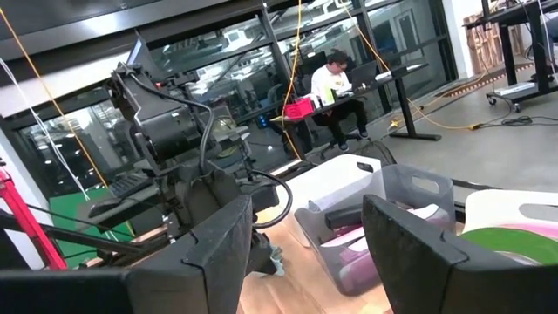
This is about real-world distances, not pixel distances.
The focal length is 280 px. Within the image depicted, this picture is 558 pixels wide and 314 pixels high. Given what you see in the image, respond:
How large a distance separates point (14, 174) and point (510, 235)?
14.181ft

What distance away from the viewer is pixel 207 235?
72mm

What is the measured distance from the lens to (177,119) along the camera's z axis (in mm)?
348

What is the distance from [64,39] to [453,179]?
414.7 cm

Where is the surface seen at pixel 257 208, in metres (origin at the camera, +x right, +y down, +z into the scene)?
(-0.038, 0.071, 0.403)

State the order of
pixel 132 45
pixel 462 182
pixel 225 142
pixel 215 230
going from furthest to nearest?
pixel 132 45 > pixel 462 182 > pixel 225 142 > pixel 215 230

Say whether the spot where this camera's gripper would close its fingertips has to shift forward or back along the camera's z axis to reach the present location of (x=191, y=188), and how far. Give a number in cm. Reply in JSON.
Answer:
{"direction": "forward", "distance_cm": 17.9}

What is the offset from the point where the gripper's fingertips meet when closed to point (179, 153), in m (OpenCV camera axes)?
(-0.140, -0.024, 0.239)

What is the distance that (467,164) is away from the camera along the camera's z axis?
7.599 feet

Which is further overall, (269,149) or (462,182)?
(269,149)

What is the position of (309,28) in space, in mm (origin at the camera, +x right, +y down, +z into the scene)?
(357, -1870, 4077)

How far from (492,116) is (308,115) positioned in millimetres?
2126

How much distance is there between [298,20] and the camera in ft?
13.172

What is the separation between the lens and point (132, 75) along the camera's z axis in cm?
43.8

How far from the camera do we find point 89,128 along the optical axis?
11.551ft

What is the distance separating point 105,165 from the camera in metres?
3.621

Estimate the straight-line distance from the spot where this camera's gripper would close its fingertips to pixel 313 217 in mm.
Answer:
353

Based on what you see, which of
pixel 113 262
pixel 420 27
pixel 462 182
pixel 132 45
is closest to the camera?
pixel 113 262

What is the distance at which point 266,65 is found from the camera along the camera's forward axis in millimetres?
4059

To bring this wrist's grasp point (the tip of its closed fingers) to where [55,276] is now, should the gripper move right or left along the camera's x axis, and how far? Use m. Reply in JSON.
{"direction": "left", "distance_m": 0.039}

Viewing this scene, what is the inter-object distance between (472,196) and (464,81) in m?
5.399

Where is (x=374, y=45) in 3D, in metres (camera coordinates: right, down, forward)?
(1.397, -1.737, 4.373)

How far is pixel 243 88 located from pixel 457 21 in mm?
3662

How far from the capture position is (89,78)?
340.3cm

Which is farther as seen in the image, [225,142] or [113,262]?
[225,142]

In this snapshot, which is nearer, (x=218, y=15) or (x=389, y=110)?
(x=218, y=15)

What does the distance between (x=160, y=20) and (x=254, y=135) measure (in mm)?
1859
